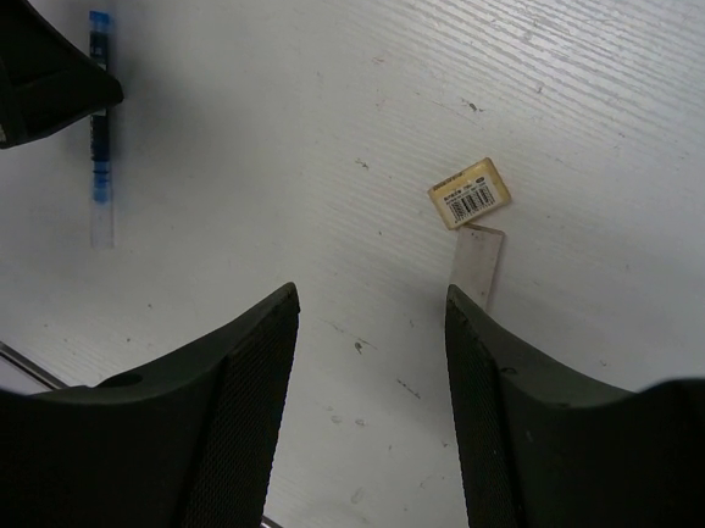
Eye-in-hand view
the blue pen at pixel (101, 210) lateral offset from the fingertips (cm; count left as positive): +18
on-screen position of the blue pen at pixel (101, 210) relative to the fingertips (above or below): above
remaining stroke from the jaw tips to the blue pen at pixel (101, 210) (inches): 5
